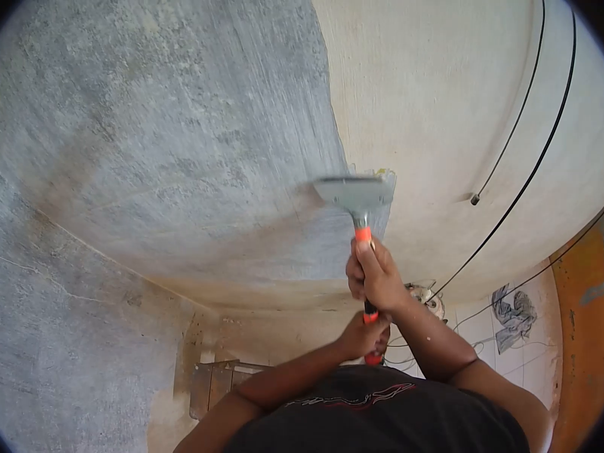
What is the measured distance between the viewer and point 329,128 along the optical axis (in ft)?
0.770

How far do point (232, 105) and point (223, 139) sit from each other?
0.049 meters

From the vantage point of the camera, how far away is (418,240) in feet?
1.540

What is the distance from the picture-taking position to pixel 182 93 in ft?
0.606

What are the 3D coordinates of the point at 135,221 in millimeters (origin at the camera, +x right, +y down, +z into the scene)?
(-365, -14, 415)

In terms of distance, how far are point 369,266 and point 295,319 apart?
3.882ft

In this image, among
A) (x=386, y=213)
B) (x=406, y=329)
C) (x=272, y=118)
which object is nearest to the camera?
(x=272, y=118)

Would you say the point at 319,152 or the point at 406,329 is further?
the point at 406,329

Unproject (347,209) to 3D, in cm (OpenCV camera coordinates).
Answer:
(5.9, -2.3, 30.0)

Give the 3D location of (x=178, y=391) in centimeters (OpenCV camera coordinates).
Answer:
(-64.3, 86.5, 85.9)

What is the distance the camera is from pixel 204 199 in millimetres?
349

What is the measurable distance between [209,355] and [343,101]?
5.066 feet

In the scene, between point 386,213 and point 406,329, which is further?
point 386,213

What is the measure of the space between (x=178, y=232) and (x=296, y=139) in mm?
353

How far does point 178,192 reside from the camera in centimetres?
33.1

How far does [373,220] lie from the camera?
0.402 meters

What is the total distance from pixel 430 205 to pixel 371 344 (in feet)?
0.806

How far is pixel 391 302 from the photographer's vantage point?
284 millimetres

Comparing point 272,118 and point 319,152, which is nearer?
point 272,118

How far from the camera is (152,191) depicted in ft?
1.062

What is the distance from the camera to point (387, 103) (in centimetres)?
20.0

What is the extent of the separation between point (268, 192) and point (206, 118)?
0.148 m

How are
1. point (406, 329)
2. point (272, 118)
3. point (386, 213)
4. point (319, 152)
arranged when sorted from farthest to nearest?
point (386, 213) > point (406, 329) > point (319, 152) > point (272, 118)
